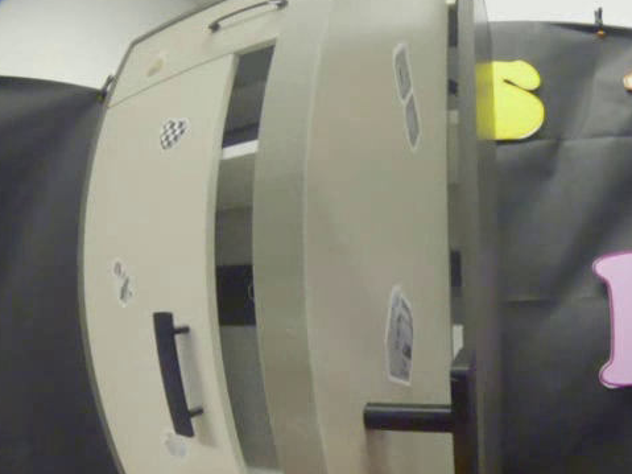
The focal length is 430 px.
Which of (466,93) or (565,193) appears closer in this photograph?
(466,93)

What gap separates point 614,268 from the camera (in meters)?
0.68

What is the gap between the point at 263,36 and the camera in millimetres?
472

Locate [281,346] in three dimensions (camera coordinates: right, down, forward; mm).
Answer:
(-10, 30, 104)

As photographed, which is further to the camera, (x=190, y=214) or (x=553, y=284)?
(x=553, y=284)

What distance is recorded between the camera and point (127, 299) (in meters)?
0.50

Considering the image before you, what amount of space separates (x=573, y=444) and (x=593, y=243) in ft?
1.66

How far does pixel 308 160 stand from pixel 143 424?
20.77 inches

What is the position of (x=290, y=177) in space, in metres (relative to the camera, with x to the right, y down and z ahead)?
(-0.007, -0.017, 0.109)

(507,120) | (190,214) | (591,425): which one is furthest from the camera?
(507,120)

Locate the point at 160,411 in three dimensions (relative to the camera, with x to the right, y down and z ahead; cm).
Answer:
(-21.2, 22.0, 46.7)

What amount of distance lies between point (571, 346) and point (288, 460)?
2.682 ft

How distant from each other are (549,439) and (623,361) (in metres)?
0.26

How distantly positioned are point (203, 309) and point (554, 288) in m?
0.67

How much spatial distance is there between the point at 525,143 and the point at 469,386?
34.30 inches

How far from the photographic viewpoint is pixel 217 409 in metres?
0.42

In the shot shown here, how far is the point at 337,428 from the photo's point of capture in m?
0.11

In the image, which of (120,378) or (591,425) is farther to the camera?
(591,425)

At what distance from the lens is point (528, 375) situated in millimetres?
736

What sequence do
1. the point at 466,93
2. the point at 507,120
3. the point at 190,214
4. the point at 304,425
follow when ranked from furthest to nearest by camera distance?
the point at 507,120 > the point at 190,214 > the point at 466,93 > the point at 304,425

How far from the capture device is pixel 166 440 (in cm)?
46.5

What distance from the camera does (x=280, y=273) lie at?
0.349ft

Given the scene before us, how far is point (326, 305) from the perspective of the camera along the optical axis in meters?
0.11
